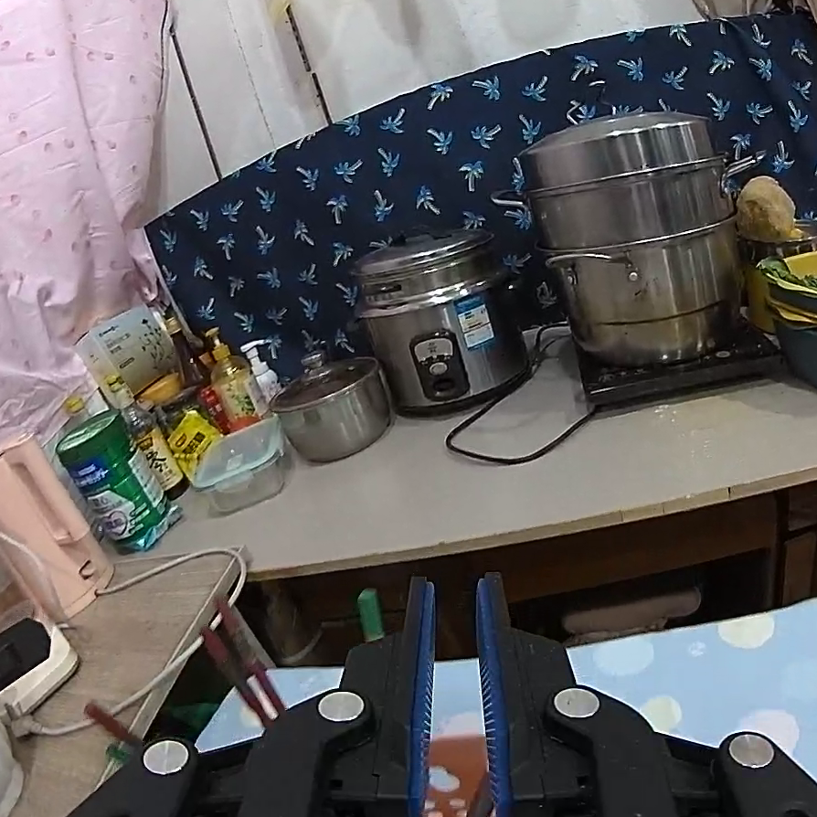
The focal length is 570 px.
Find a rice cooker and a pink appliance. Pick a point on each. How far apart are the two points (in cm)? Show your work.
Rice cooker: at (437, 313), depth ≈ 80.2 cm
Pink appliance: at (20, 495), depth ≈ 56.3 cm
Gap across the image ≈ 58.4 cm
Depth gap = 80.2 - 56.3 = 23.9 cm
Straight-line distance = sqrt(gap across the image^2 + depth gap^2) = sqrt(58.4^2 + 23.9^2) = 63.1 cm
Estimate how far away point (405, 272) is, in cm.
79.0
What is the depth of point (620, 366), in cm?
74.7
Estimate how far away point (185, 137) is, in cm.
104.0
